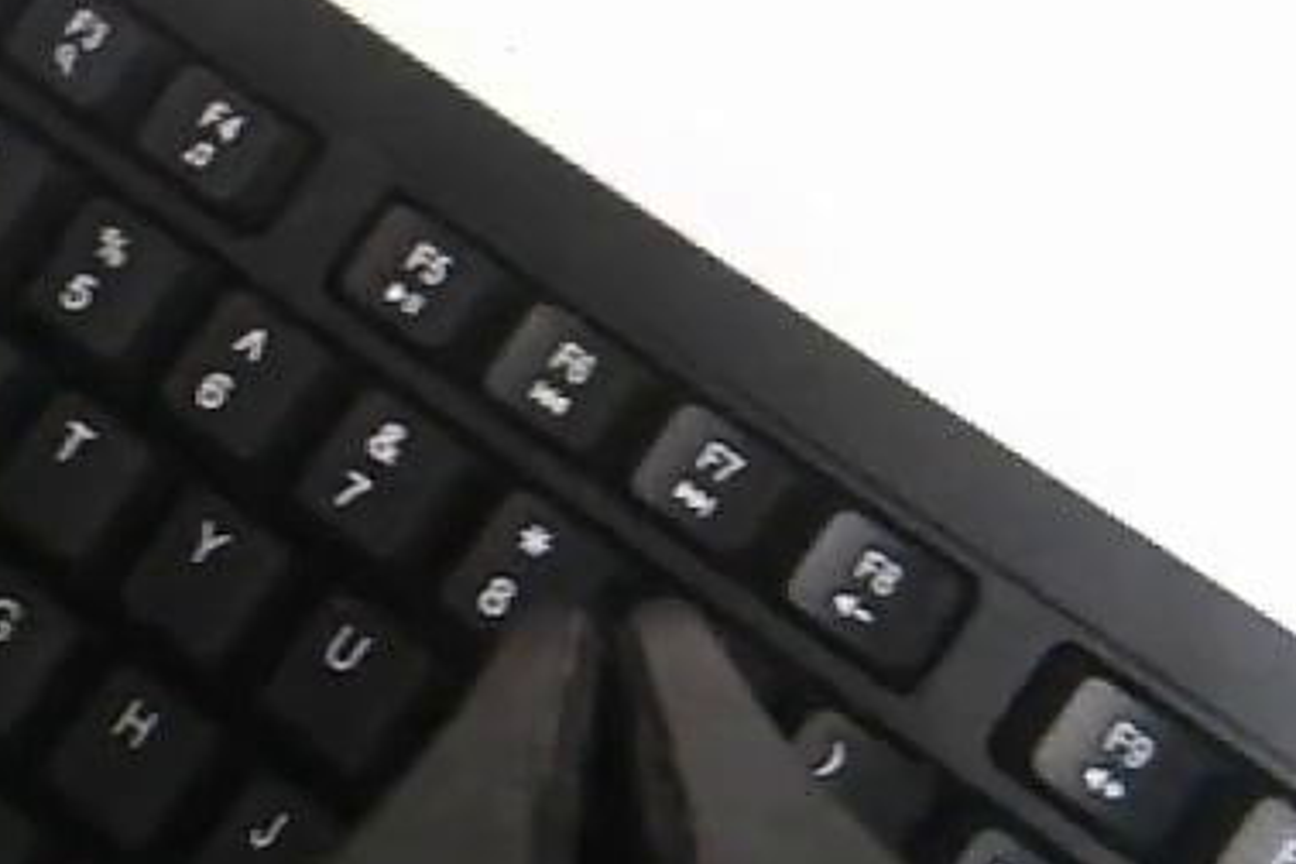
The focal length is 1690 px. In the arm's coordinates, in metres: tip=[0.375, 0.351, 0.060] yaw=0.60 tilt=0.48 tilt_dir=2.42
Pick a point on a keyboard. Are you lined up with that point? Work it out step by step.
Keyboard: pixel (63, 392)
Spot straight below the gripper: (654, 730)
Offset right in the picture ≈ -0.065 m
Offset up in the picture ≈ 0.034 m
Picture right, in the arm's axes = (cos(yaw), sin(yaw)) = (cos(0.60), sin(0.60)) = (0.825, 0.565)
Picture up, in the arm's axes = (-sin(yaw), cos(yaw)) = (-0.565, 0.825)
Move = offset right * picture right + offset up * picture up = -0.065 * (0.825, 0.565) + 0.034 * (-0.565, 0.825) = (-0.073, -0.009) m
Goal = tip + move = (0.375, 0.351) + (-0.073, -0.009) = (0.302, 0.342) m
Length of the move = sqrt((-0.073)^2 + (-0.009)^2) = 0.074 m
Lined up (within 0.02 m)? 0.074 >= 0.02, so no
